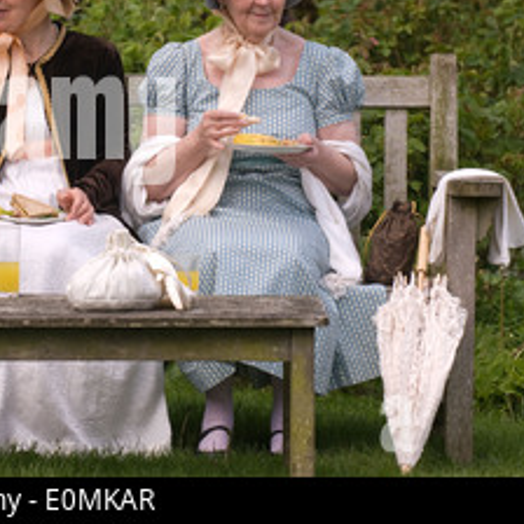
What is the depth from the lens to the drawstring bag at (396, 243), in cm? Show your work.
Edges: (401, 201), (383, 285)
Real size parallel to the image plane ≈ 24.1 cm
Size in pixels = √((401 − 383)² + (285 − 201)²) = 86 px
Focal length ≈ 3150 px
Distance from the camera = focal length × real size / size in pixels = 3150 × 24.1 / 86 = 882.7 cm
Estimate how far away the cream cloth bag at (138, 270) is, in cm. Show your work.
Edges: (65, 294), (195, 294)
Real size parallel to the image plane ≈ 30.4 cm
Size in pixels = 195 − 65 = 130 px
Distance from the camera = focal length × real size / size in pixels = 3150 × 30.4 / 130 = 736.6 cm
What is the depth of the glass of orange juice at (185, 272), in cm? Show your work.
Edges: (190, 252), (191, 290)
Real size parallel to the image plane ≈ 9.4 cm
Size in pixels = √((191 − 190)² + (290 − 252)²) = 38 px
Distance from the camera = focal length × real size / size in pixels = 3150 × 9.4 / 38 = 779.2 cm
